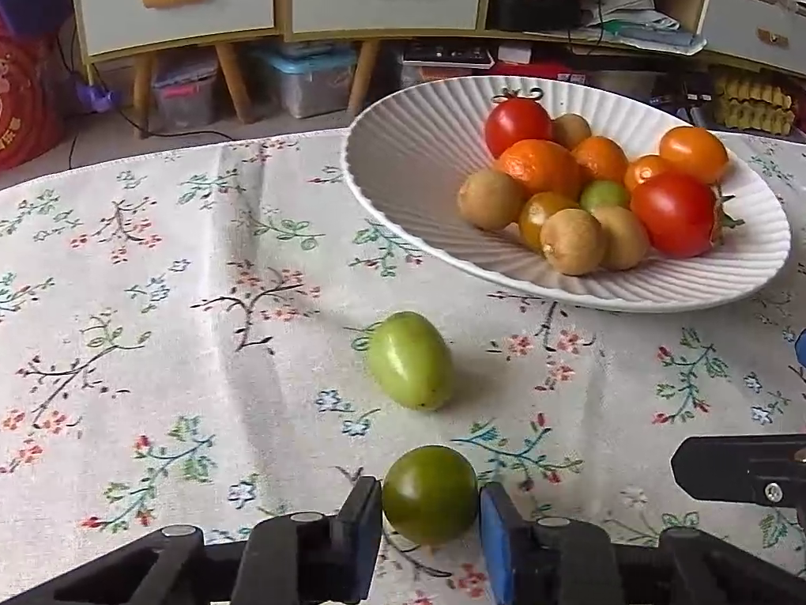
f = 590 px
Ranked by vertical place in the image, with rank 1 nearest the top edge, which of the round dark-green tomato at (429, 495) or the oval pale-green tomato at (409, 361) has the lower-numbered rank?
the oval pale-green tomato
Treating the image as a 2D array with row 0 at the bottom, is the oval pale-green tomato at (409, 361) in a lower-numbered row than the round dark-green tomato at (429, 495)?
no
